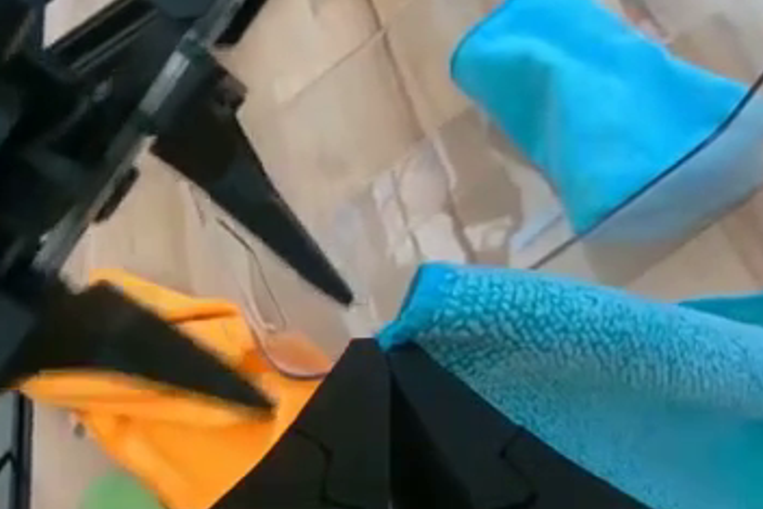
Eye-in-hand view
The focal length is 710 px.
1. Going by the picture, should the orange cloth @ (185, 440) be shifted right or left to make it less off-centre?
right
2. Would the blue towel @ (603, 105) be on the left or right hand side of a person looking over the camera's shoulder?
right
